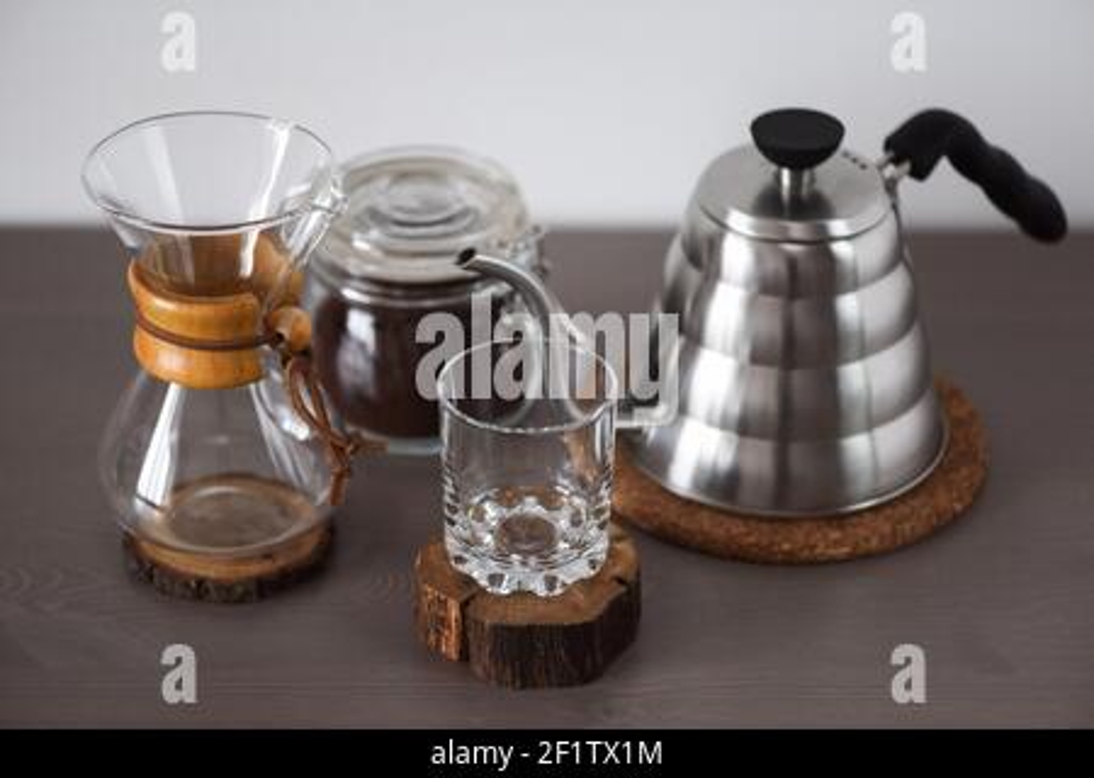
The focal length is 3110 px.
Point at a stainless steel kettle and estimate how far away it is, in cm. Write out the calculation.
Pixel: (810, 319)
Edges: (732, 509), (917, 115)
Apparent size = sqrt((917 - 732)^2 + (509 - 115)^2) = 435 px
Real size: about 20.7 cm
Depth = focal length * real size / apparent size = 3110 * 20.7 / 435 = 148.0 cm
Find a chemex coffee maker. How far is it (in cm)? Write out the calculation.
Pixel: (220, 351)
Edges: (210, 113), (234, 599)
Apparent size = sqrt((234 - 210)^2 + (599 - 113)^2) = 487 px
Real size: about 22.9 cm
Depth = focal length * real size / apparent size = 3110 * 22.9 / 487 = 146.2 cm
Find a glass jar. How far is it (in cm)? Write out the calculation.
Pixel: (409, 283)
Edges: (358, 431), (455, 149)
Apparent size = sqrt((455 - 358)^2 + (431 - 149)^2) = 298 px
Real size: about 14.7 cm
Depth = focal length * real size / apparent size = 3110 * 14.7 / 298 = 153.4 cm
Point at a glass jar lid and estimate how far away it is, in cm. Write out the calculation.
Pixel: (424, 215)
Edges: (326, 234), (523, 200)
Apparent size = sqrt((523 - 326)^2 + (234 - 200)^2) = 200 px
Real size: about 9.9 cm
Depth = focal length * real size / apparent size = 3110 * 9.9 / 200 = 153.9 cm
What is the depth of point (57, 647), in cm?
142.0
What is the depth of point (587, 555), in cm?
142.1
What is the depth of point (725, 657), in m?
1.417
